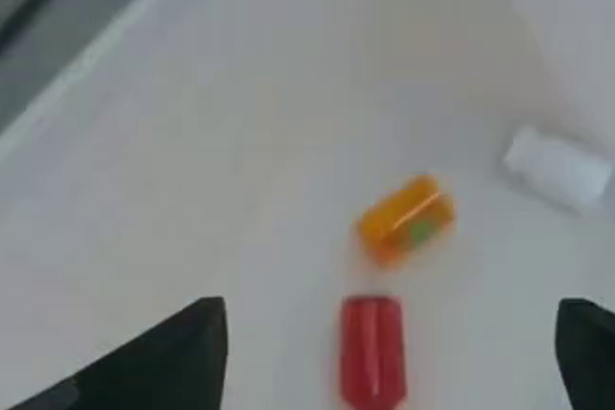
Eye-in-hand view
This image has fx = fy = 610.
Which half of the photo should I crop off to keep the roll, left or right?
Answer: left
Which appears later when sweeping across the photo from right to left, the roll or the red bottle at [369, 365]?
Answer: the red bottle
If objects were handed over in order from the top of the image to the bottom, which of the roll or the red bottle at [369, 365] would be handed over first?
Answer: the roll
